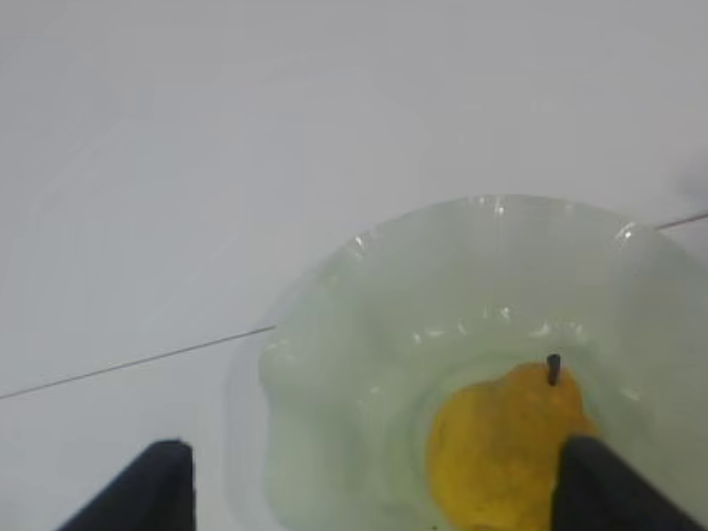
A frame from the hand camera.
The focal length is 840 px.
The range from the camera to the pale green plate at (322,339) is 0.405 m.
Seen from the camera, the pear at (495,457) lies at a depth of 0.328 m.
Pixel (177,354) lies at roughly 0.465 m from the camera.
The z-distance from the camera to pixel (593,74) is 0.558 m.
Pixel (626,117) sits 0.529 m from the camera.
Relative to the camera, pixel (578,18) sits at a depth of 0.598 m.
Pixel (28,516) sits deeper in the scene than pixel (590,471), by 0.310 m.
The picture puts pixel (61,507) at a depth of 0.416 m.
